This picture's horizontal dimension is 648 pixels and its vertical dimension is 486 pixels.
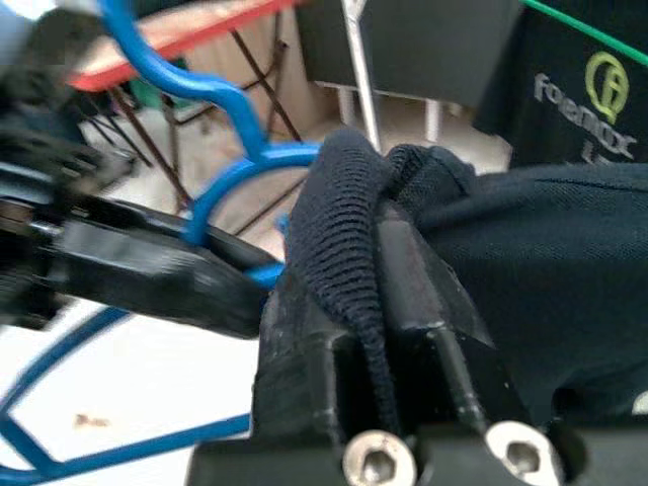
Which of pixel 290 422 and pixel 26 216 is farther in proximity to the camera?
pixel 26 216

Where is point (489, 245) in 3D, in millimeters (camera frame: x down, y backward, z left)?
(2, -100, -40)

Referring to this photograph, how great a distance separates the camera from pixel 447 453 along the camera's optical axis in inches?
2.27

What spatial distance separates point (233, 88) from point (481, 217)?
0.232ft

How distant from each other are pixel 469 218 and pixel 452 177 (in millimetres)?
11

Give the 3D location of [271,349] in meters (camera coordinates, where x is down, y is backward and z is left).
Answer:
(0.017, -0.062, 0.008)

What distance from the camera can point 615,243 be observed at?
94mm

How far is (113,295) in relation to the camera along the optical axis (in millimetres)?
123

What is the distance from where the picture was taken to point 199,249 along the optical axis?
0.133 meters

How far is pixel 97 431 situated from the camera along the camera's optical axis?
82.5cm

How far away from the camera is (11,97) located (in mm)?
116

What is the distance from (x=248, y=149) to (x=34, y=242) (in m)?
0.069

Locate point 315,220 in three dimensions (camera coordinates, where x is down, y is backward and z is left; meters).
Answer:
(-0.003, -0.071, 0.002)

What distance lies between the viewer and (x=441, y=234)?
10.3cm

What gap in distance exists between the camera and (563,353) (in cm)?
11.0

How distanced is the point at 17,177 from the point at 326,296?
0.107 metres

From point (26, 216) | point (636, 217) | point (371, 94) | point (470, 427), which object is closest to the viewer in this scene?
point (470, 427)

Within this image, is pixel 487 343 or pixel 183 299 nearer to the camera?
pixel 487 343

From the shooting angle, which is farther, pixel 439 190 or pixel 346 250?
pixel 439 190

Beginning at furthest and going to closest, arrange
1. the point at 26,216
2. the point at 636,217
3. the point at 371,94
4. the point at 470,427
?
1. the point at 371,94
2. the point at 26,216
3. the point at 636,217
4. the point at 470,427

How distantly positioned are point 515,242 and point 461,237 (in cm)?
1.3

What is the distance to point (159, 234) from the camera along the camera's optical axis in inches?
5.48

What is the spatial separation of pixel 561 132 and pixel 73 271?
2.053 ft
